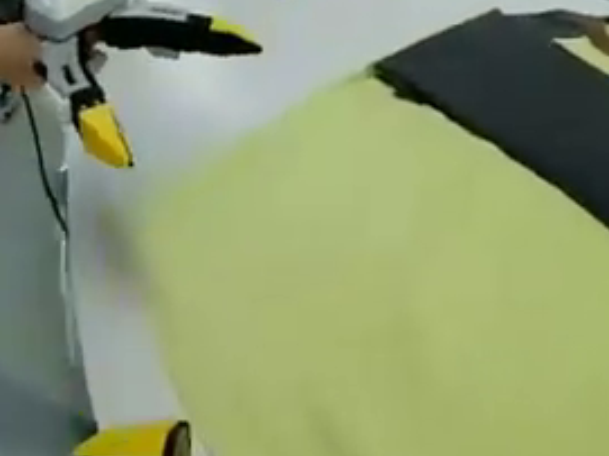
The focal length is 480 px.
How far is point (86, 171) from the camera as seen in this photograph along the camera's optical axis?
48.1cm

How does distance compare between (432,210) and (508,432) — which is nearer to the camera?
(508,432)

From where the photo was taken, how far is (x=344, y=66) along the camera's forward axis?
0.426m

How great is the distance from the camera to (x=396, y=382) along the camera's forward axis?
0.179m

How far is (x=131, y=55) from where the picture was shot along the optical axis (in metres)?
0.798

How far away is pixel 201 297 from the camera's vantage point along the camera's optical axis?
26.2 centimetres

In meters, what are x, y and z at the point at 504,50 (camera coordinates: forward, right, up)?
(0.342, 0.157, 0.146)

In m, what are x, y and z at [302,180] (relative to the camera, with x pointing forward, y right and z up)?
(0.302, -0.002, 0.030)

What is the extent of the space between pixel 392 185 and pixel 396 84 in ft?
0.410

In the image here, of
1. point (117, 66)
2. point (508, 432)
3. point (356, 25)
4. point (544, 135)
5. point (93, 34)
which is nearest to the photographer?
point (508, 432)

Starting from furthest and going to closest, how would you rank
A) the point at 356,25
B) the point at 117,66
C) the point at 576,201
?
the point at 117,66 → the point at 356,25 → the point at 576,201

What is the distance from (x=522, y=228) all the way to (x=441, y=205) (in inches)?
1.81

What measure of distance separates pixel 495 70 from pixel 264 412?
286 mm

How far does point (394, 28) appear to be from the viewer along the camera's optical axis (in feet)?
1.518

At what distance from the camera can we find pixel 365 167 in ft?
0.948

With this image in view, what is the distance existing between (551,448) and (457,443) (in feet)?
0.111

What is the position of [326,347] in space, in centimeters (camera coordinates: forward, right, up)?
(20.6, 0.9, -5.2)

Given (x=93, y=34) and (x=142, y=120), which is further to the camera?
(x=142, y=120)

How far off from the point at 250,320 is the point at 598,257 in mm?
169

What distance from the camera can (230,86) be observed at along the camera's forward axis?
0.480 meters

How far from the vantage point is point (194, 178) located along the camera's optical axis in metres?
0.362

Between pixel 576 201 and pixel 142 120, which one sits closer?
pixel 576 201

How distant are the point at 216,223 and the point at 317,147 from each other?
86mm
